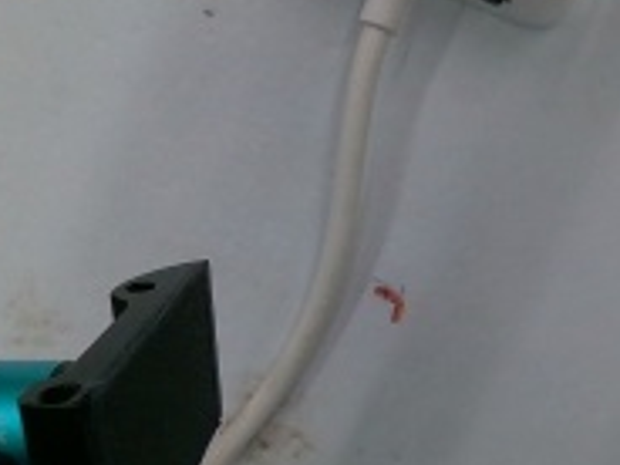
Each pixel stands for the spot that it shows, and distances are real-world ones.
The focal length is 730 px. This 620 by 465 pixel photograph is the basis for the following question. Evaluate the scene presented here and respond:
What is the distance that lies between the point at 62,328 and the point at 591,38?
16.9cm

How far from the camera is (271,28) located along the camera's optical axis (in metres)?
0.206

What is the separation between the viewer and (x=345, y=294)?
205 millimetres

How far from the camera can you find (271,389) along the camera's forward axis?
0.676 ft

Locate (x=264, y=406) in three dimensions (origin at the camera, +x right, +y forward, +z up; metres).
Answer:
(-0.013, 0.207, -0.049)

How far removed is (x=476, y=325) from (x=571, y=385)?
0.032 m

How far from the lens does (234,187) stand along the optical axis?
21.0cm

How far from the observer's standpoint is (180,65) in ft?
0.695

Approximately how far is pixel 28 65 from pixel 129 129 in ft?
0.110

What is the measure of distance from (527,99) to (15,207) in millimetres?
148

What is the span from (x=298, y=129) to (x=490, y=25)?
59 mm

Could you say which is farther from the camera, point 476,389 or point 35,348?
point 35,348

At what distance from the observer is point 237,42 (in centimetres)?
20.8

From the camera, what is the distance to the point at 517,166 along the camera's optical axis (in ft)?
0.642

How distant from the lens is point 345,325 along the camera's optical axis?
206 millimetres

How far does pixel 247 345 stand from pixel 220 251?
0.091 feet

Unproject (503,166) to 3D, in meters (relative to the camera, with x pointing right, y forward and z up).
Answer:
(0.053, 0.196, 0.018)

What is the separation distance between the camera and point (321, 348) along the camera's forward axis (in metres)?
0.207

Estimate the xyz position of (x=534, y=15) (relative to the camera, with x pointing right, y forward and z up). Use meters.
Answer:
(0.056, 0.182, 0.054)
